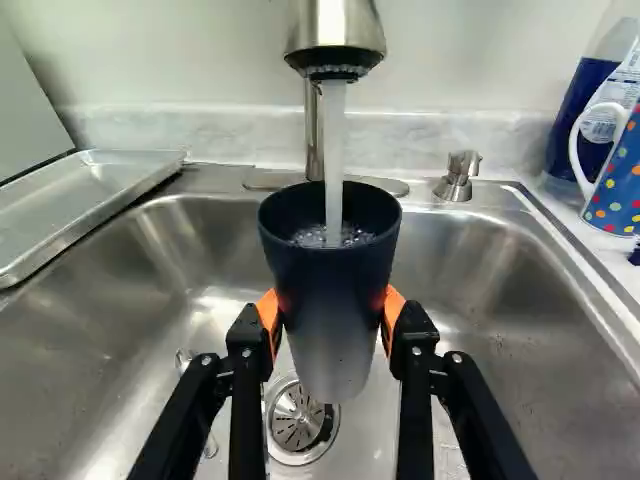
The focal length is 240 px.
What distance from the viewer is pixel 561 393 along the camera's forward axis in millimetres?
224

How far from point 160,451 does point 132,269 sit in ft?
1.13

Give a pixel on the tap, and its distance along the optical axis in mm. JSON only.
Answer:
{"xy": [336, 31], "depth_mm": 100}

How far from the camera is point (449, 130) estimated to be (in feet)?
1.23

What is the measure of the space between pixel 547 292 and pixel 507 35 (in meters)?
0.34

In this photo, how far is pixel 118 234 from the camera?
0.32 meters

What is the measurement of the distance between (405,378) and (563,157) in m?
0.39

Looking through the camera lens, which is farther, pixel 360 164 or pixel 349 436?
pixel 360 164

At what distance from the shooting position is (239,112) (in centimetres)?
40.4

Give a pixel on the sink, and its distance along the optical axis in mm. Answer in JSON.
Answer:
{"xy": [461, 261], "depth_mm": 348}

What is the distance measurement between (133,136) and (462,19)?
575 millimetres

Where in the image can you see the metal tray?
(89,200)

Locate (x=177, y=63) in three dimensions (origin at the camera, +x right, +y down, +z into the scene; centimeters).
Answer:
(-25.2, -30.9, 39.0)

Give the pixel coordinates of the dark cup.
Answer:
[326,291]

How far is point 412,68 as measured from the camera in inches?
13.99

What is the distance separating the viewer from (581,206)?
1.073ft

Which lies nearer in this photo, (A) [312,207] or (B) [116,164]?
(A) [312,207]

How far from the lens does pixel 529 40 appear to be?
0.32 meters

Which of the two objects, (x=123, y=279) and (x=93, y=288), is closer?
(x=93, y=288)

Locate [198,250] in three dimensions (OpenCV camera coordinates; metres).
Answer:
(-0.226, 0.002, 0.414)

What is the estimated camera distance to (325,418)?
1.080 feet

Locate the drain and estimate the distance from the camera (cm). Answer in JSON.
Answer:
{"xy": [295, 416], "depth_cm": 33.3}
